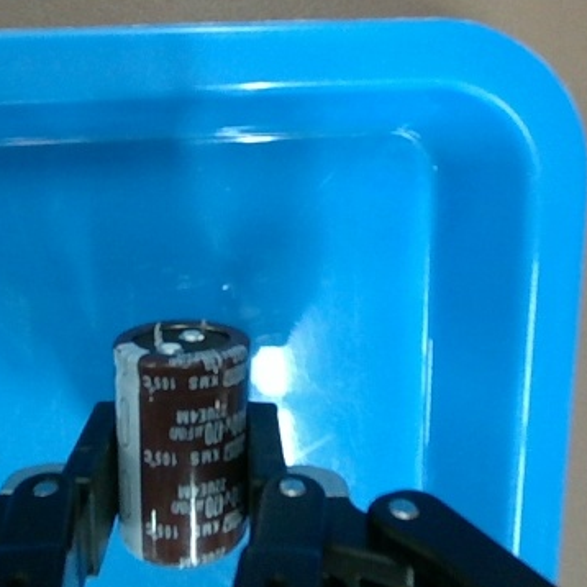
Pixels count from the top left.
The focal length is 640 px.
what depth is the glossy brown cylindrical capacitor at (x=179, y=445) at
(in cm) The z-distance from the camera to the glossy brown cylindrical capacitor at (x=179, y=445) is 13 cm.
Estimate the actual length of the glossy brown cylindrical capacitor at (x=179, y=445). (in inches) The true length of the glossy brown cylindrical capacitor at (x=179, y=445), not its pixel size, is 2 in.
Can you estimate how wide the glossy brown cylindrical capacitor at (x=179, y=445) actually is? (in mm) Side to side, the width of the glossy brown cylindrical capacitor at (x=179, y=445) is about 27 mm.
